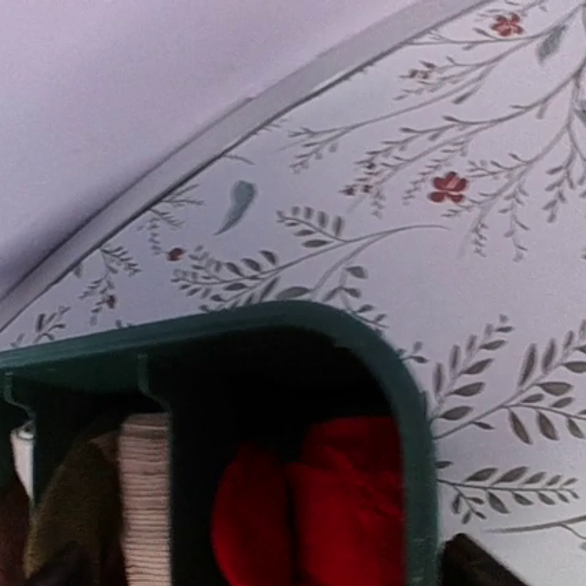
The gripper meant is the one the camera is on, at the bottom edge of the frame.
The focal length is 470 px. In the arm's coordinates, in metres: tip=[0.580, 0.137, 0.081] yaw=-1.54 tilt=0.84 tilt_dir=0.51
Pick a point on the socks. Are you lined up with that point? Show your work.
Socks: pixel (328, 550)
Going straight down, the gripper lands at: (303, 550)
Error right in the image ~ 0.007 m
Error up in the image ~ 0.000 m
Image right, in the arm's axes = (cos(yaw), sin(yaw)) = (cos(-1.54), sin(-1.54)) = (0.031, -1.000)
Image up, in the arm's axes = (-sin(yaw), cos(yaw)) = (1.000, 0.031)
Move = error right * image right + error up * image up = 0.007 * (0.031, -1.000) + 0.000 * (1.000, 0.031) = (0.000, -0.007) m
Target = tip + move = (0.580, 0.137) + (0.000, -0.007) = (0.580, 0.130) m
Distance to move = sqrt(0.000**2 + (-0.007)**2) = 0.007 m
Lined up (within 0.02 m)? 0.007 < 0.02, so yes
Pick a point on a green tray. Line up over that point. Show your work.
Green tray: pixel (409, 399)
Going straight down, the gripper lands at: (303, 550)
Error right in the image ~ 0.035 m
Error up in the image ~ 0.033 m
Image right, in the arm's axes = (cos(yaw), sin(yaw)) = (cos(-1.54), sin(-1.54)) = (0.031, -1.000)
Image up, in the arm's axes = (-sin(yaw), cos(yaw)) = (1.000, 0.031)
Move = error right * image right + error up * image up = 0.035 * (0.031, -1.000) + 0.033 * (1.000, 0.031) = (0.034, -0.034) m
Target = tip + move = (0.580, 0.137) + (0.034, -0.034) = (0.614, 0.103) m
Distance to move = sqrt(0.034**2 + (-0.034)**2) = 0.048 m
Lined up to begin with (within 0.02 m)? 0.048 >= 0.02, so no
